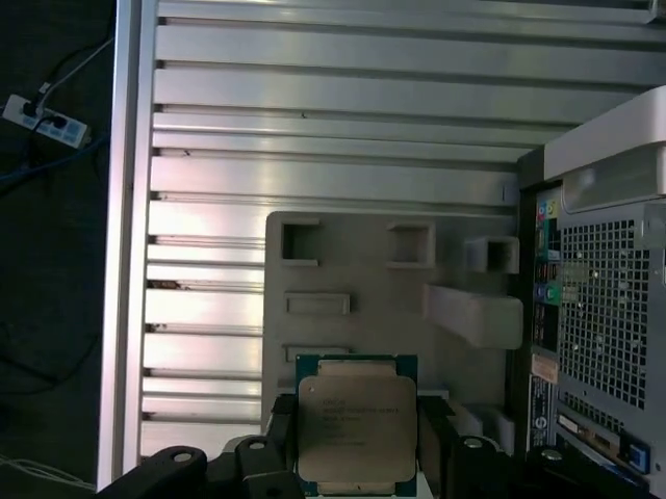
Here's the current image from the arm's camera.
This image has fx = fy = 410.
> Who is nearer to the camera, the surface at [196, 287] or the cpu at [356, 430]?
cpu at [356, 430]
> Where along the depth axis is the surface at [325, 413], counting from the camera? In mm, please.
149
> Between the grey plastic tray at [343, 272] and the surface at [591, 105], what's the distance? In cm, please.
27.5
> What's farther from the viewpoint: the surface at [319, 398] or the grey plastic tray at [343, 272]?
grey plastic tray at [343, 272]
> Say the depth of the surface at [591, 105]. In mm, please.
374
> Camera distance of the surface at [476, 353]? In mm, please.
366
